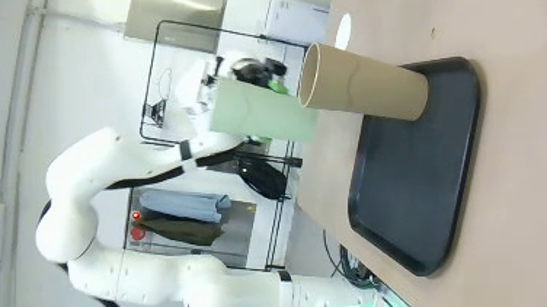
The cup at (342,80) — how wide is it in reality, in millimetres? Best guess: 69 mm.
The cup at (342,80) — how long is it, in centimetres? close to 16.7 cm
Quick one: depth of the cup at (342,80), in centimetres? About 63.0 cm from the camera.
